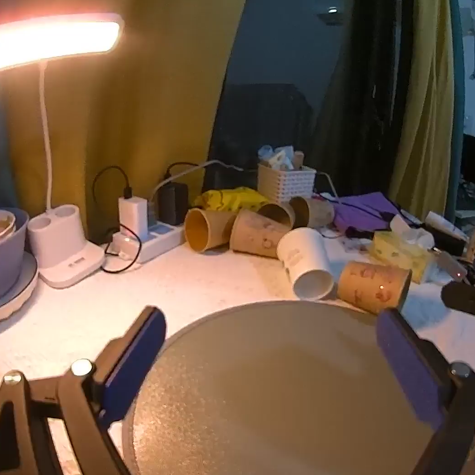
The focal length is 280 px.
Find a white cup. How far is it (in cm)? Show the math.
Position in the image: (307, 264)
Edges: (285, 270), (328, 258)
Size in pixels = √((328 - 285)² + (270 - 258)²) = 45 px
True size ≈ 5.7 cm
Depth = focal length × true size / size in pixels = 280 × 5.7 / 45 = 35.5 cm
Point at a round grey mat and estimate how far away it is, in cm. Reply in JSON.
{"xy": [271, 396], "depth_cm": 21.0}
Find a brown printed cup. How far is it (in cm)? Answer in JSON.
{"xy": [375, 287], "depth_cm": 31.1}
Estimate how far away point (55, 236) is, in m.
0.301
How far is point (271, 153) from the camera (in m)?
0.573
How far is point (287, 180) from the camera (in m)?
0.560
